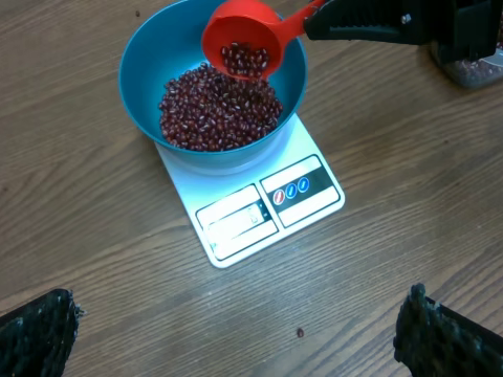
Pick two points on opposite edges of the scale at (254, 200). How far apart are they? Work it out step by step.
Actual size ~ 15.2 cm
Opposite edges: (186, 208), (316, 146)
Size in the image = sqrt((316 - 186)**2 + (208 - 146)**2) = 144 px
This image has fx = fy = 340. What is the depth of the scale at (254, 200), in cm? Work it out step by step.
Distance from the camera = focal length * actual size / size in the image = 340 * 15.2 / 144 = 35.9 cm
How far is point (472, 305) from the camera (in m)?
0.33
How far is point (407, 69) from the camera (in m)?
0.42
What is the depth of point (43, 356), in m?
0.08
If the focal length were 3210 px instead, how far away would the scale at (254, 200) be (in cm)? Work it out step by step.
Distance from the camera = focal length * actual size / size in the image = 3210 * 15.2 / 144 = 338.8 cm
